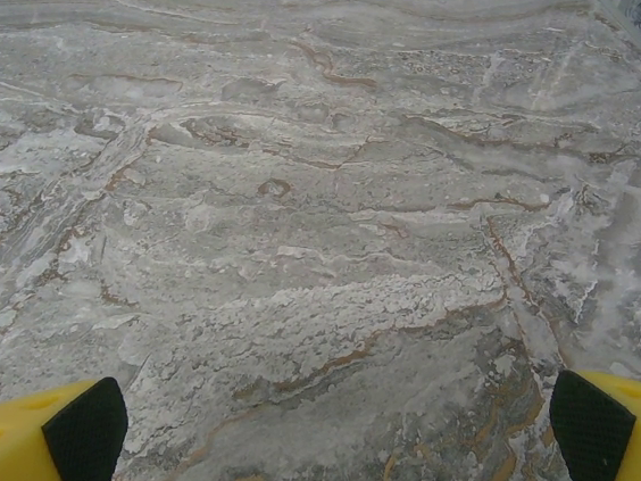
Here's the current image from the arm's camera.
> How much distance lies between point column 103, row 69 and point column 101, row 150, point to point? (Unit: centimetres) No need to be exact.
7 centimetres
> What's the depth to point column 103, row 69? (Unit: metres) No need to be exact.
0.26 metres
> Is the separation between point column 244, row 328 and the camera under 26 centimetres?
yes
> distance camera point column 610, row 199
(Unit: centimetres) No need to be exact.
20 centimetres
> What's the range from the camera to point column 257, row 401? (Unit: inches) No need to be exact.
6 inches
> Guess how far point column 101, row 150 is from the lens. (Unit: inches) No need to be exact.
9 inches
